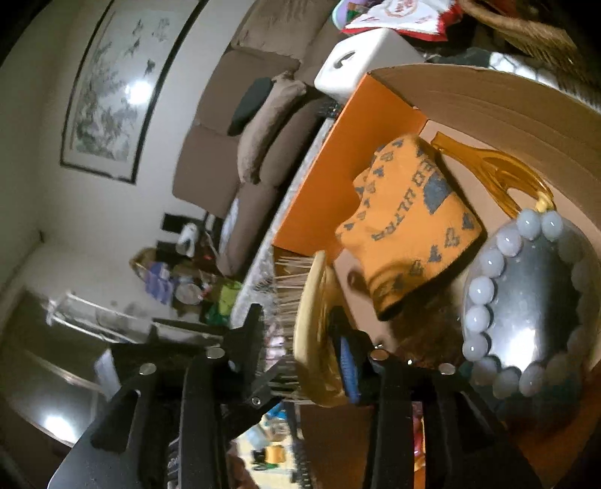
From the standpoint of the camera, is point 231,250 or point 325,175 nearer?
point 325,175

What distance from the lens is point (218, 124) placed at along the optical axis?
1.33 m

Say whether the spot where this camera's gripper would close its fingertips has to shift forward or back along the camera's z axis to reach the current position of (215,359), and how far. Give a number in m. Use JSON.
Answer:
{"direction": "back", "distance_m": 0.053}

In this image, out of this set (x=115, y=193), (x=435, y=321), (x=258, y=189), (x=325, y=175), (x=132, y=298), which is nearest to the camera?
(x=435, y=321)

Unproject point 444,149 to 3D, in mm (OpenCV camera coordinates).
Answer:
(138, -92, 166)

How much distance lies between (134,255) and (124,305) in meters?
0.51

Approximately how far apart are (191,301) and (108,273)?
98.8 cm

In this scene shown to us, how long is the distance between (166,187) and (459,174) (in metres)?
1.97

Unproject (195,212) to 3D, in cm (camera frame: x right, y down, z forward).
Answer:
(-84.6, -31.5, 181.2)

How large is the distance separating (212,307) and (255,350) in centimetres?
191.4

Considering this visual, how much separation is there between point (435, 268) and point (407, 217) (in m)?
0.05

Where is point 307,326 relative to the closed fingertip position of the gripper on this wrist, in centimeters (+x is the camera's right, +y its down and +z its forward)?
(0.5, 0.1, -2.0)

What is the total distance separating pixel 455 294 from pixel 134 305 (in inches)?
90.65

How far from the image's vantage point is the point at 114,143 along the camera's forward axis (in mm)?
1338

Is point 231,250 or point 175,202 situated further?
point 175,202

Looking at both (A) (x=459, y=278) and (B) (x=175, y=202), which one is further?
(B) (x=175, y=202)

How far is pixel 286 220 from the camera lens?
271mm

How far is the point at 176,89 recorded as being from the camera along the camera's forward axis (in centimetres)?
124.1

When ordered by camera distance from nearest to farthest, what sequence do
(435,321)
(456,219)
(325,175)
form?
(456,219)
(435,321)
(325,175)

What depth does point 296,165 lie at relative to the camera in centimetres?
97.0

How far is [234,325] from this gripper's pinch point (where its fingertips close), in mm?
672

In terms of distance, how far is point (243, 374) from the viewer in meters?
0.07

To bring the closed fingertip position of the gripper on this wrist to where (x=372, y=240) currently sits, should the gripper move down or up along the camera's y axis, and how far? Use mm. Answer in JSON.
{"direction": "up", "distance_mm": 45}

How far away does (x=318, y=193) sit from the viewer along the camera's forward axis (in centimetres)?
25.4

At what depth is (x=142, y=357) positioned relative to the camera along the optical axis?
0.469 ft

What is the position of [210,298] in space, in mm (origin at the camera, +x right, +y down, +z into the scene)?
(-611, 353, 1560)

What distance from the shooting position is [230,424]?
0.09 meters
